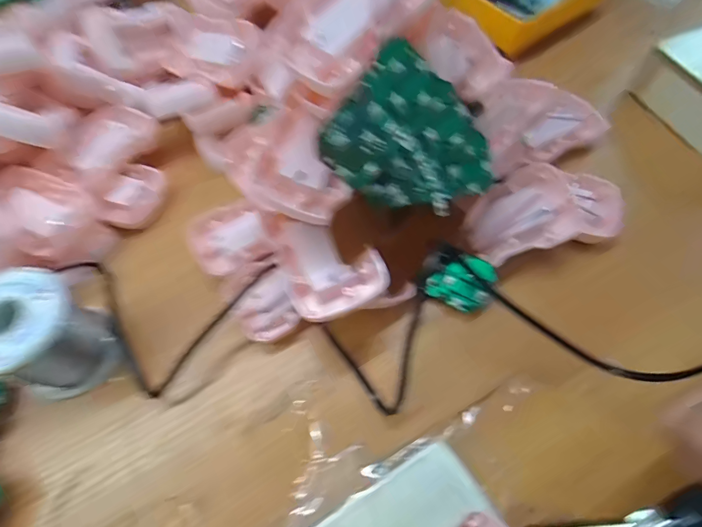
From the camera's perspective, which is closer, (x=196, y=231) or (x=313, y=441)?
(x=313, y=441)

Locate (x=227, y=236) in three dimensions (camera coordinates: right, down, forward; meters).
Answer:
(-0.091, -0.020, 0.292)

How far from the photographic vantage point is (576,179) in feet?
1.01

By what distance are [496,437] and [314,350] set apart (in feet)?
0.41

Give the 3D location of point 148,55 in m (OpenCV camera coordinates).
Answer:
(-0.176, -0.182, 0.346)

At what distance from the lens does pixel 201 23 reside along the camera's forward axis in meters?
0.34

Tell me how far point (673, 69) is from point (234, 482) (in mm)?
445

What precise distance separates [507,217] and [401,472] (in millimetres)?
177

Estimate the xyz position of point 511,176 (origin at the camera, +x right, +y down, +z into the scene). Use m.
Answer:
(0.112, -0.061, 0.277)

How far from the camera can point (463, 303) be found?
26.6 cm

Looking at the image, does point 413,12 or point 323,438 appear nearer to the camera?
point 413,12

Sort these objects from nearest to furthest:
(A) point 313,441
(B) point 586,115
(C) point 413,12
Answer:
1. (C) point 413,12
2. (A) point 313,441
3. (B) point 586,115

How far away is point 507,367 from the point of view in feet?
0.82

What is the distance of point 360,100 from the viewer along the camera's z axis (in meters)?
0.20

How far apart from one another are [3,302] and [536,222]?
0.32 metres

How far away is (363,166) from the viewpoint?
206mm

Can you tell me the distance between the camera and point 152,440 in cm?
24.1

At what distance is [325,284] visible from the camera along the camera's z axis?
0.23 meters

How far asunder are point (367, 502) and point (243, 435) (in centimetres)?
8.2

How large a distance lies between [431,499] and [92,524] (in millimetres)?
186

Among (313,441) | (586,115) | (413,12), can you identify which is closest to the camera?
(413,12)

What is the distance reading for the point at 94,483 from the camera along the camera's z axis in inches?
9.01

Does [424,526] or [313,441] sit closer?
[424,526]
